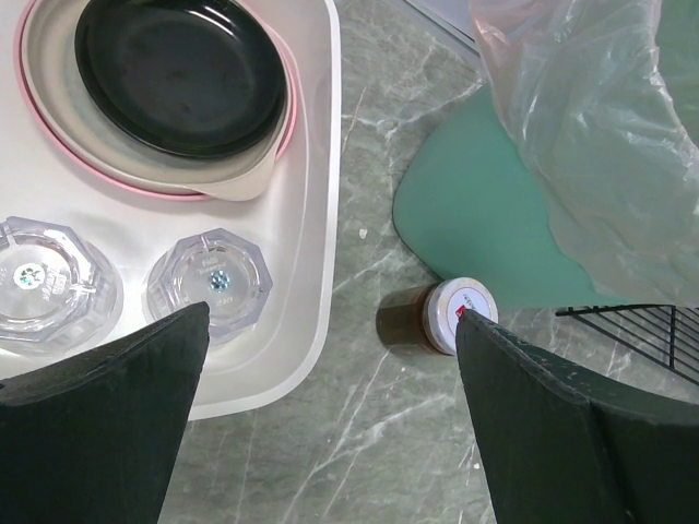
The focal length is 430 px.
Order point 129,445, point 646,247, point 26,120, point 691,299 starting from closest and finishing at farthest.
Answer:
1. point 129,445
2. point 646,247
3. point 691,299
4. point 26,120

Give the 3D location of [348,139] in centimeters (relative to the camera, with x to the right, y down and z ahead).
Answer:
(0.1, -12.5, 42.5)

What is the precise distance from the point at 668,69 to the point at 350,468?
41.8 cm

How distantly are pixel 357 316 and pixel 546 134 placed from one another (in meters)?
0.22

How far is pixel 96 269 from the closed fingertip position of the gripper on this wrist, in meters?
0.16

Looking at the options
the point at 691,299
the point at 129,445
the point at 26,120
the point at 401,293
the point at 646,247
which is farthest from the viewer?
the point at 401,293

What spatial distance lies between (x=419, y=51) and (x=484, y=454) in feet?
1.56

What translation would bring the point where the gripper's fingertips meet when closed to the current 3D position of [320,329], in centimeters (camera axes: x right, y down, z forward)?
(-1.3, 2.6, 14.2)

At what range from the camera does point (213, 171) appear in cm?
33.2

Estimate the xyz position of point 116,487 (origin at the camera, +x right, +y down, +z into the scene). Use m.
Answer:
(-0.050, 0.048, 0.091)

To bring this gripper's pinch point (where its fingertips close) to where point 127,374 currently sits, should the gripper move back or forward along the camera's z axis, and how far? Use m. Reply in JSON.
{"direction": "back", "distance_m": 0.054}

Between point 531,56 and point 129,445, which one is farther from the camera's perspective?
point 531,56

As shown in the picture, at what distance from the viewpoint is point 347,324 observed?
0.39m

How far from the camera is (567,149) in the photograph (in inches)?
9.31

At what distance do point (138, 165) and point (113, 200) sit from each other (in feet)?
0.12

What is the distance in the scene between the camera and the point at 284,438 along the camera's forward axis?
34.8 cm

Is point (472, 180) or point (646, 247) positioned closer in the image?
point (646, 247)

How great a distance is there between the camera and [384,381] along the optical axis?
1.301ft

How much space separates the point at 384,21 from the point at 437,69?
8.0 centimetres

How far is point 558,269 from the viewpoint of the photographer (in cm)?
31.4

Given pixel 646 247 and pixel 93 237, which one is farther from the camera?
pixel 93 237

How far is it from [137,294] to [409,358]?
24.6 cm

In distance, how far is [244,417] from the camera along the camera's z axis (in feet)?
1.10

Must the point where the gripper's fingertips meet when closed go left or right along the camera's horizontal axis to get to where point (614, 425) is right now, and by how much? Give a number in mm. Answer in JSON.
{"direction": "right", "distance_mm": 43}

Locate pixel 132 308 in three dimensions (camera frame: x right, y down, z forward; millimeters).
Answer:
(-158, 32, 312)

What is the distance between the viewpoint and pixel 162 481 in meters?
0.11

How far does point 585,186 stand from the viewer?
0.24 meters
